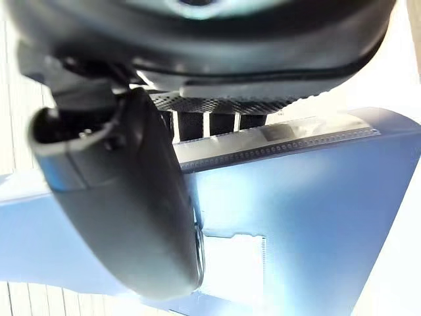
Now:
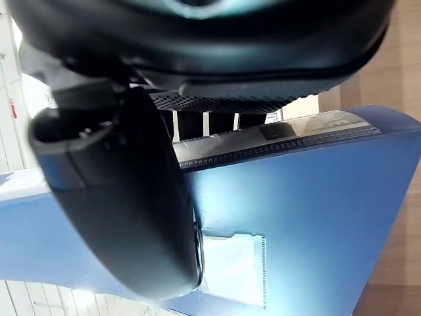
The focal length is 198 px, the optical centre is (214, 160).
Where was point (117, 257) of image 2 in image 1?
on the gripper
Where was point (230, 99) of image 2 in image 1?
on the gripper
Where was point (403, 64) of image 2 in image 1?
out of view
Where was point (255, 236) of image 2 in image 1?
moved
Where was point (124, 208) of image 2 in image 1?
on the gripper
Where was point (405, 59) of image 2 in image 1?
out of view
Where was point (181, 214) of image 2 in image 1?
on the gripper
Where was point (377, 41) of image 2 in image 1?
on the gripper
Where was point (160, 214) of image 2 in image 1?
on the gripper
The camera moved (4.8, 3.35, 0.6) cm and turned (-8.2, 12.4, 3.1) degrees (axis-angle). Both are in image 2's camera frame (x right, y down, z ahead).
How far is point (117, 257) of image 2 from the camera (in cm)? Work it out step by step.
Match in image 1: it moves with the camera, so can't triangulate
Depth by eye ≈ 6.7 cm
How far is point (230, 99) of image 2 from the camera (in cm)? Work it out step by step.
Match in image 1: it moves with the camera, so can't triangulate
Depth by eye ≈ 7.0 cm
